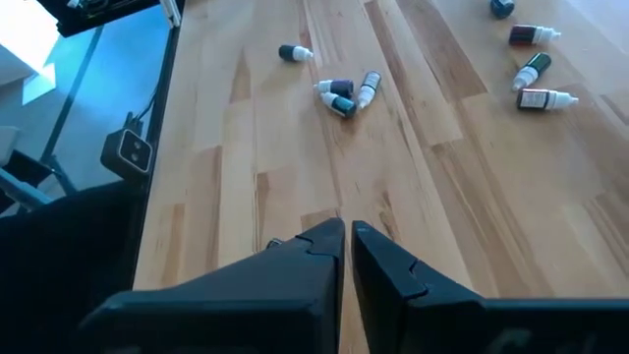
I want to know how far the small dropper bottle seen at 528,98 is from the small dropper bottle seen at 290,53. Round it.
That's roughly 29 cm.
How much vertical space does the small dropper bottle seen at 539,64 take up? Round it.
Its top is 2 cm up.
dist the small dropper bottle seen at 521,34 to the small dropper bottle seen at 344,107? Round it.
~21 cm
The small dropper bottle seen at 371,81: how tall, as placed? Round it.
It stands 2 cm high.
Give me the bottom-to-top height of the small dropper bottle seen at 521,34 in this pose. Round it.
It's 2 cm tall.
